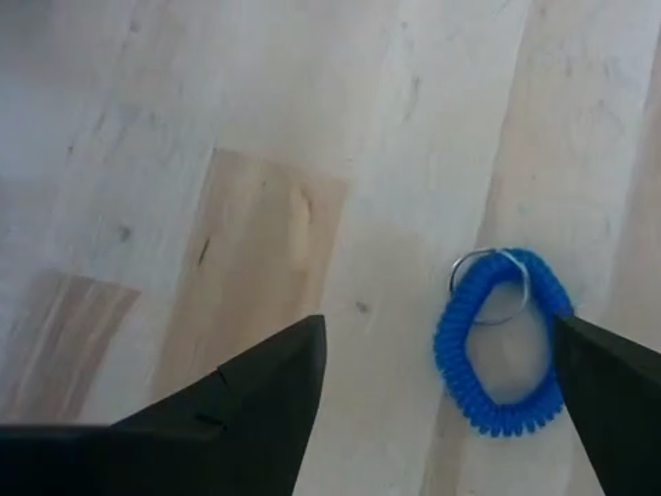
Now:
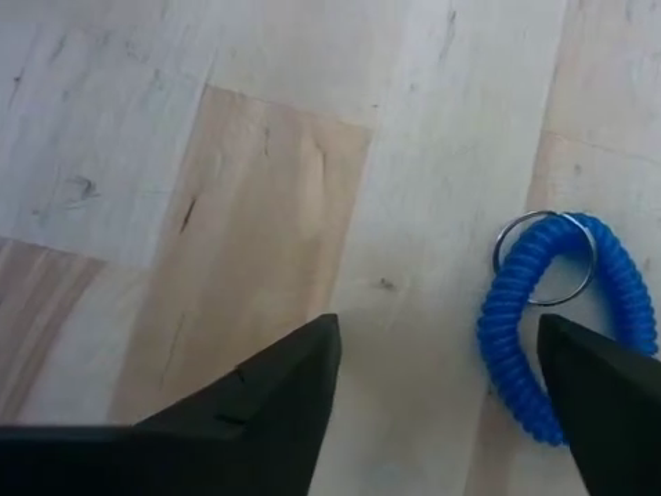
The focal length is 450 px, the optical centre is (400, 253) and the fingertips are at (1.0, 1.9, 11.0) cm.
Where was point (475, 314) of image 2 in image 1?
[433, 332]
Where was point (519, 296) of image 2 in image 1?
[466, 318]
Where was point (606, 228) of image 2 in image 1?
[540, 261]
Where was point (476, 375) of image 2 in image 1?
[433, 380]
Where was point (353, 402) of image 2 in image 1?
[334, 405]
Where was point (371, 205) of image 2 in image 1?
[348, 243]
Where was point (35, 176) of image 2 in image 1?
[85, 224]
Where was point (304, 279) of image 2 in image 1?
[295, 303]
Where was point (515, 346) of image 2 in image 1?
[463, 357]
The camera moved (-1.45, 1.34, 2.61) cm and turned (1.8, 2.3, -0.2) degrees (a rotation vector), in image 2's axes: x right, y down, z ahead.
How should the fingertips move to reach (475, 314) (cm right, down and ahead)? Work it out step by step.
Same point in image 1: (433, 332)
Lens distortion: small
With the camera's turn undone = (433, 332) rotated by (-1.8, -2.3, 0.2) degrees = (415, 347)
Shift in x = 415 − 475 = -60 px
Pixels from centre = 415 − 400 = 15 px
Depth = (focal length × move right − pixels from centre × move ahead) / shift = (450 × (-1.45) − 15 × 2.61) / (-60) = (-652.5 − 39.15) / (-60) = -691.65 / (-60) = 11.5 cm
Right of the camera = (x − centre x) × depth / focal length = (475 − 400) × 11.5 / 450 = 1.9 cm
Down from the camera = (y − centre y) × depth / focal length = (314 − 253) × 11.5 / 450 = 1.6 cm
Offset = (right, down, depth) − fingertips = (1.9, 1.6, 11.5) − (1.0, 1.9, 11.0) = (0.9, -0.3, 0.5) cm
Between the fingers? maybe
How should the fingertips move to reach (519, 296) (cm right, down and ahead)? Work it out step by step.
Same point in image 1: (466, 318)
Lens distortion: small
With the camera's turn undone = (466, 318) rotated by (-1.8, -2.3, 0.2) degrees = (448, 332)
Shift in x = 448 − 519 = -71 px
Pixels from centre = 448 − 400 = 48 px
Depth = (focal length × move right − pixels from centre × move ahead) / shift = (450 × (-1.45) − 48 × 2.61) / (-71) = (-652.5 − 125.28) / (-71) = -777.78 / (-71) = 11.0 cm
Right of the camera = (x − centre x) × depth / focal length = (519 − 400) × 11.0 / 450 = 2.9 cm
Down from the camera = (y − centre y) × depth / focal length = (296 − 253) × 11.0 / 450 = 1.1 cm
Offset = (right, down, depth) − fingertips = (2.9, 1.1, 11.0) − (1.0, 1.9, 11.0) = (1.9, -0.8, 0.0) cm
Between the fingers? yes
